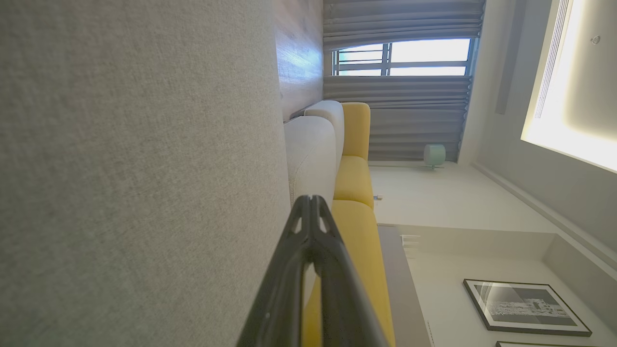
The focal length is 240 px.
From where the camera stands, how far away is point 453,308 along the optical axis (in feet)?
4.918

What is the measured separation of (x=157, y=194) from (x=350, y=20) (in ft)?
12.331

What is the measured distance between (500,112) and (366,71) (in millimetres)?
1828

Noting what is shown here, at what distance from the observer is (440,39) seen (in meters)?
3.032

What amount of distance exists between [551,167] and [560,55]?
115.6cm

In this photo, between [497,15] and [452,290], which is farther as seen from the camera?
[497,15]

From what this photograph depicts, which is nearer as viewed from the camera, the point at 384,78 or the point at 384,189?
the point at 384,189

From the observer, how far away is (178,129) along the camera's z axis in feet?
0.479

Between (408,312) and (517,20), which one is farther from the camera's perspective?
(517,20)

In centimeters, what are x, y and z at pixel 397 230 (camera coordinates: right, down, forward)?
(73.9, 38.8, 193.6)

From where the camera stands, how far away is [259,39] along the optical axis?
0.892 ft

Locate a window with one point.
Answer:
(405, 58)

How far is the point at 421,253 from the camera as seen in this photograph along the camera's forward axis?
2.023 meters

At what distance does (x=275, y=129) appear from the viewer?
332mm

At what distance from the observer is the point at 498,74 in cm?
297.0

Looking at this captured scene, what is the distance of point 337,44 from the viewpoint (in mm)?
3239

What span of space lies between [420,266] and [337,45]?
2.967m

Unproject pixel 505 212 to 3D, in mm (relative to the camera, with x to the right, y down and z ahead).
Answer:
(1815, 265, 2111)
